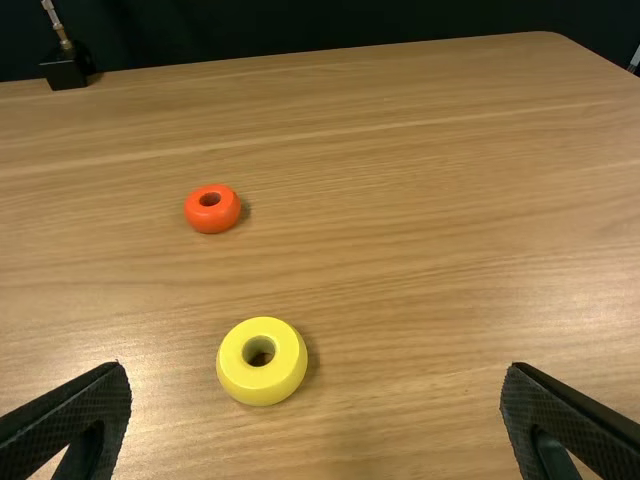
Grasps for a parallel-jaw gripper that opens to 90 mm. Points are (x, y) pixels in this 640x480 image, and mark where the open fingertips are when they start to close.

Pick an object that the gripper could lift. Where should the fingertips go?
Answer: [[173, 225], [253, 204]]

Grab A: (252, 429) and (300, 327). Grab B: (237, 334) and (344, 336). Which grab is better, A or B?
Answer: A

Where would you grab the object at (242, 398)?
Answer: [[201, 389], [323, 349]]

